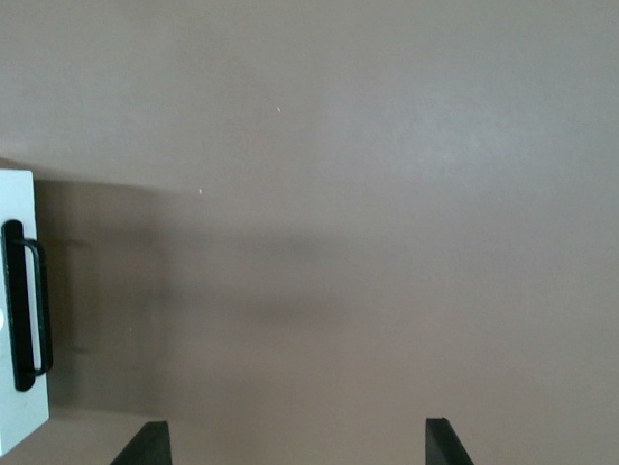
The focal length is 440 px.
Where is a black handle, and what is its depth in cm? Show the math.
Pixel: (16, 243)
Endpoints: (21, 224), (34, 382)
Apparent size = √((34 − 21)² + (382 − 224)²) = 159 px
Actual size ≈ 18.9 cm
Depth = focal length × actual size ÷ apparent size = 440 × 18.9 ÷ 159 = 52.3 cm
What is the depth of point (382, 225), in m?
0.590
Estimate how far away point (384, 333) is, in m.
0.620
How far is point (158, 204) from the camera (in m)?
0.614
